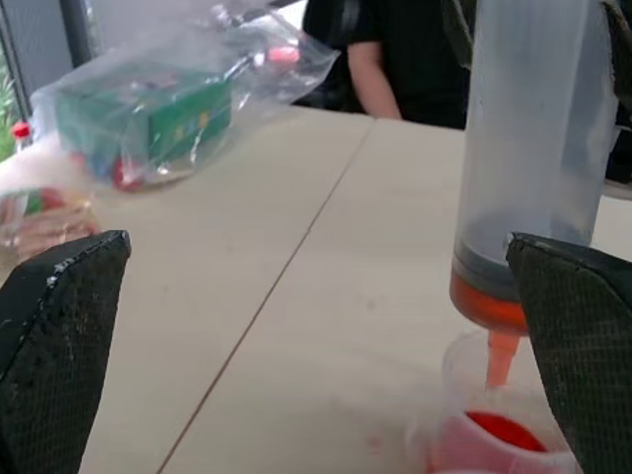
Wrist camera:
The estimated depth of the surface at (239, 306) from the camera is 42 cm.
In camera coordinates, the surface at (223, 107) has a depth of 61 cm.
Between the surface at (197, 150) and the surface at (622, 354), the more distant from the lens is the surface at (197, 150).
